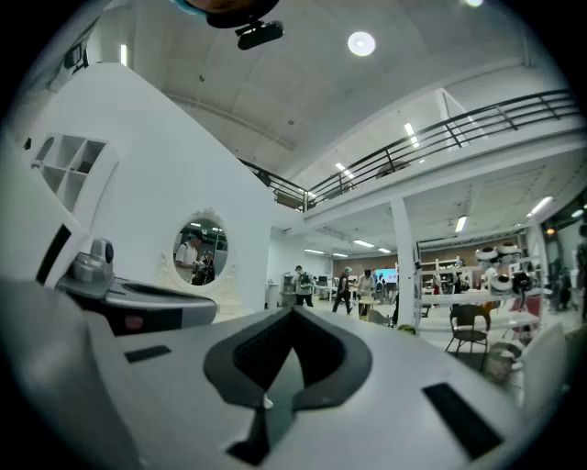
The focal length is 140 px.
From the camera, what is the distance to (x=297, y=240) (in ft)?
16.949

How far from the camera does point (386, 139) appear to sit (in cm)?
339.4

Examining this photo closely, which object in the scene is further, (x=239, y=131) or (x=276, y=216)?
(x=239, y=131)

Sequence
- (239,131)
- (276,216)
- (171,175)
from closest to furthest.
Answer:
(171,175) → (276,216) → (239,131)

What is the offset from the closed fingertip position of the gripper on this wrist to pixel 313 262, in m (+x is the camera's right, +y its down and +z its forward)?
(0.766, 0.999, 5.395)

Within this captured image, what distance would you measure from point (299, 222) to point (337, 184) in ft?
4.841

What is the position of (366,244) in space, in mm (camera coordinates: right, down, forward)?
(2597, 310, 4666)

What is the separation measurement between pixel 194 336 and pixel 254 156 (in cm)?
608.8

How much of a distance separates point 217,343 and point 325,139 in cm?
517.8

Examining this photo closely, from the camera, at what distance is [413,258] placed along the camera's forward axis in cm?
168.6

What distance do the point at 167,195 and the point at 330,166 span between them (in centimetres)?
539.0

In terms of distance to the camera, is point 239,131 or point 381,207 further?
point 239,131

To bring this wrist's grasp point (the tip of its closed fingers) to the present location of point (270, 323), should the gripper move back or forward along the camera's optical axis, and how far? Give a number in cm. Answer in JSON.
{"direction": "back", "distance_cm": 2.9}

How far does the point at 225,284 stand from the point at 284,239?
12.484 feet

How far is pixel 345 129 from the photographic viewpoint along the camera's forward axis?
11.393ft

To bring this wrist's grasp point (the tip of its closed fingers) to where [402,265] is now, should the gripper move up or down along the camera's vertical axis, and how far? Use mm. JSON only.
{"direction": "down", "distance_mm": 398}

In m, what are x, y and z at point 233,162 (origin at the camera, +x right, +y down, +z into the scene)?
(-0.647, -0.786, 1.300)

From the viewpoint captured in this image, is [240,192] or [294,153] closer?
[240,192]

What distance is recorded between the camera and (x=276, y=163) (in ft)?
17.508

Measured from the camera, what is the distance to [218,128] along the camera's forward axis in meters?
3.667

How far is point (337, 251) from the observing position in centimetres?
563.0

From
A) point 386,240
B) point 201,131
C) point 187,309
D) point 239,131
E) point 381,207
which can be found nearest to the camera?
point 187,309

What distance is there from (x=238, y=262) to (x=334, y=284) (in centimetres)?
500.0

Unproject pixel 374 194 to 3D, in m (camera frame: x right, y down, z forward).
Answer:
(1.480, -0.773, 2.292)

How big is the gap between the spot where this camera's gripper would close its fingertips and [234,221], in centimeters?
126.8

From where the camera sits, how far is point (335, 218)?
10.276 feet

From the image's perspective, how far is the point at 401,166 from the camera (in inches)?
84.11
